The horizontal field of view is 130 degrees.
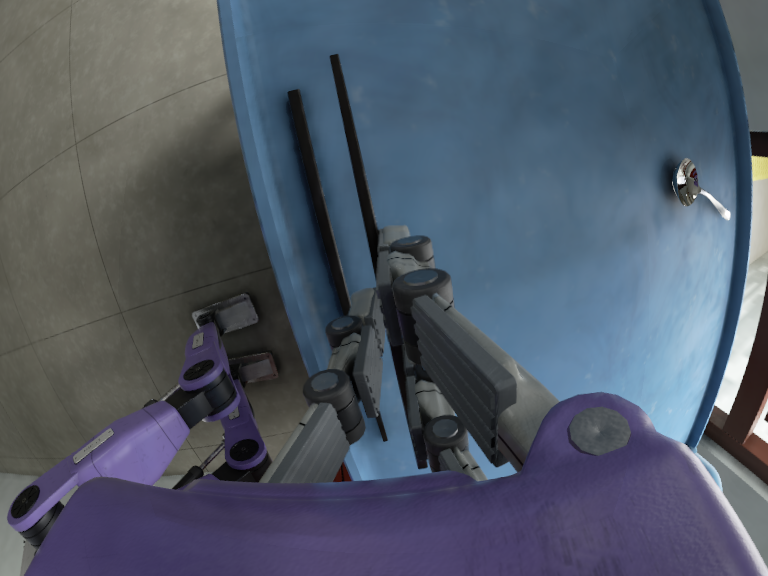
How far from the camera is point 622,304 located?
0.812ft

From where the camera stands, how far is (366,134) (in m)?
0.176

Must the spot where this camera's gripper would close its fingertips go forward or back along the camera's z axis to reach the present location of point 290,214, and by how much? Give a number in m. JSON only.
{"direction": "forward", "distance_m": 0.035}

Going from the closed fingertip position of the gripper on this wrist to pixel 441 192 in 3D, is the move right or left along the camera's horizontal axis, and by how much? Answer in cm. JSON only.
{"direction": "right", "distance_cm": 3.2}

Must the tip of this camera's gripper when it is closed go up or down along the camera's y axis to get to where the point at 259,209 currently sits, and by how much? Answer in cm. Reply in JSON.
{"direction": "up", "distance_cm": 5.4}

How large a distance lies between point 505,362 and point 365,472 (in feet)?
0.745

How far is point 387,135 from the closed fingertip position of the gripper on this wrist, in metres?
0.106

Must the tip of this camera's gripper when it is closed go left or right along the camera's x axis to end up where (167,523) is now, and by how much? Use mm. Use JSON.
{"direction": "left", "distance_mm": 26}

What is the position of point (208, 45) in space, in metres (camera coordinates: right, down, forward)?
(-0.527, -0.728, 0.735)

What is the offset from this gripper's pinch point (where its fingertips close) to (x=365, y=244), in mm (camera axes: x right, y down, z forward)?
(-13, -40, 48)

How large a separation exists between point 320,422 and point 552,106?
0.759 ft

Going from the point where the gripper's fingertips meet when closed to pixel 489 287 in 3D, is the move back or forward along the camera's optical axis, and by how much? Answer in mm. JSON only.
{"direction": "forward", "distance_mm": 71}

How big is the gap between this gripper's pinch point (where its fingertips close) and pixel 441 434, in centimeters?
5.8

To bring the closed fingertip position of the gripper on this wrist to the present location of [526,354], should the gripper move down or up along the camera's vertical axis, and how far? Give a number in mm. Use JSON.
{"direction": "down", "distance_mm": 36}

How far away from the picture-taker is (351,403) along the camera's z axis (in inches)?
3.76

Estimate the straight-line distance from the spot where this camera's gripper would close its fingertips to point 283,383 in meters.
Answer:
1.051

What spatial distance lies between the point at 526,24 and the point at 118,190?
113.9cm

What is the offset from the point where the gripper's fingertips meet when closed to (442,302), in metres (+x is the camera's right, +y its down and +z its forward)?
(0.011, -0.012, -0.075)

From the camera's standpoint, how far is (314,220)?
0.185 m

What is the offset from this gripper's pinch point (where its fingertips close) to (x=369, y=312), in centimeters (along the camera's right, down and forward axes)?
(-0.8, -0.5, -1.1)
